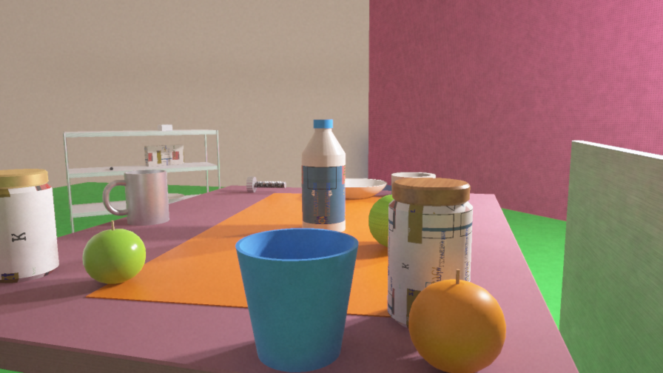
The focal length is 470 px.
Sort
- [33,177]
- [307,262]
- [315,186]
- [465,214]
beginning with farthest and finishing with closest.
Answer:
[315,186], [33,177], [465,214], [307,262]

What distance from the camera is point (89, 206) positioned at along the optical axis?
1.917 m

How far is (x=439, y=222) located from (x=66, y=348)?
0.307 metres

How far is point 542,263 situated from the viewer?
267.9cm

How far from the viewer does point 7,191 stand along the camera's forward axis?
1.614 feet

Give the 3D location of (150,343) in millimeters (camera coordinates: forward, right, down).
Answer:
(369, -143, 124)

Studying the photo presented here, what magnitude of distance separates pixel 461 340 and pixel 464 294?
0.031m

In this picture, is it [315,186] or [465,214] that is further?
[315,186]

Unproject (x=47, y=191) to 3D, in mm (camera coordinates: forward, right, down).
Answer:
(525, -319, 5)

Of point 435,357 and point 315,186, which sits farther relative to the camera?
point 315,186

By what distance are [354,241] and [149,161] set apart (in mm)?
1847

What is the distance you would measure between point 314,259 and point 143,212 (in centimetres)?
56.0

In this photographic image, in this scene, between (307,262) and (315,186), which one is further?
(315,186)

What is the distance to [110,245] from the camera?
47.7cm

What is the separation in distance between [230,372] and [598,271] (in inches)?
28.24

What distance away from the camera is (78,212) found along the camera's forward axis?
179.6 cm

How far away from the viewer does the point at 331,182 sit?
0.700 metres

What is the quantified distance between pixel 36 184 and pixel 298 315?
14.64 inches

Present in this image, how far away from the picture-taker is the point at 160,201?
0.790 m

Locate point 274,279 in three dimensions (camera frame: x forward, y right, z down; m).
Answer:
(0.306, -0.037, 0.061)

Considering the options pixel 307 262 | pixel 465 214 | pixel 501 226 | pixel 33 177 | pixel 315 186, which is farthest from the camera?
pixel 501 226

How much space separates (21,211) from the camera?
19.61 inches

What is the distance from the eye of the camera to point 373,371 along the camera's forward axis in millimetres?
326
